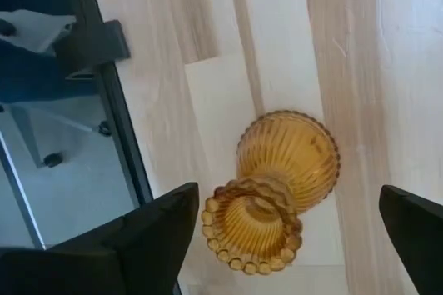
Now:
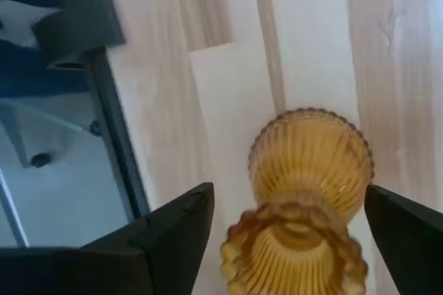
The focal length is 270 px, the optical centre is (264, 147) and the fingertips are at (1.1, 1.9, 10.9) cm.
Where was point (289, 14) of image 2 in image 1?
[264, 33]
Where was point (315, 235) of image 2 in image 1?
[276, 209]
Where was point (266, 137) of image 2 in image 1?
[247, 135]
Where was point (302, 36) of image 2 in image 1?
[275, 51]
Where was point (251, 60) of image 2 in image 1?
[234, 71]
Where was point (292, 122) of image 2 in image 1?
[269, 122]
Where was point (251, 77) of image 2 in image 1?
[235, 86]
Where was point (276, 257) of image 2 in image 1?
[244, 222]
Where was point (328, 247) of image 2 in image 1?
[281, 222]
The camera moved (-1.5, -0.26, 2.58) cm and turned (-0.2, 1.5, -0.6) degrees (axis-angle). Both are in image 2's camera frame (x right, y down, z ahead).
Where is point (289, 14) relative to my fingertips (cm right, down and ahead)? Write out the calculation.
In image 1: (264, 33)
Lens distortion: small
Without the rotation = (264, 33) rotated by (0.2, -1.5, 0.6) degrees = (258, 32)
Parallax in x = 258 − 289 = -31 px
Pixels from centre = 258 − 264 = -6 px
Depth = (focal length × move right − pixels from centre × move ahead) / parallax = (270 × (-1.5) − (-6) × 2.58) / (-31) = (-405 − (-15.48)) / (-31) = -389.52 / (-31) = 12.6 cm
Right of the camera = (x − centre x) × depth / focal length = (289 − 264) × 12.6 / 270 = 1.2 cm
Down from the camera = (y − centre y) × depth / focal length = (14 − 147) × 12.6 / 270 = -6.2 cm
From the fingertips = (right, down, depth) − fingertips = (1.2, -6.2, 12.6) − (1.1, 1.9, 10.9) = (0.1, -8.1, 1.7) cm
Between the fingers? no
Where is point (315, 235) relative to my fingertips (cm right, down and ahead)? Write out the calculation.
In image 1: (276, 209)
Lens distortion: small
Without the rotation = (276, 209) rotated by (0.2, -1.5, 0.6) degrees = (268, 208)
Parallax in x = 268 − 315 = -47 px
Pixels from centre = 268 − 264 = 4 px
Depth = (focal length × move right − pixels from centre × move ahead) / parallax = (270 × (-1.5) − 4 × 2.58) / (-47) = (-405 − 10.32) / (-47) = -415.32 / (-47) = 8.8 cm
Right of the camera = (x − centre x) × depth / focal length = (315 − 264) × 8.8 / 270 = 1.7 cm
Down from the camera = (y − centre y) × depth / focal length = (235 − 147) × 8.8 / 270 = 2.9 cm
From the fingertips = (right, down, depth) − fingertips = (1.7, 2.9, 8.8) − (1.1, 1.9, 10.9) = (0.6, 1.0, -2.1) cm
Between the fingers? yes
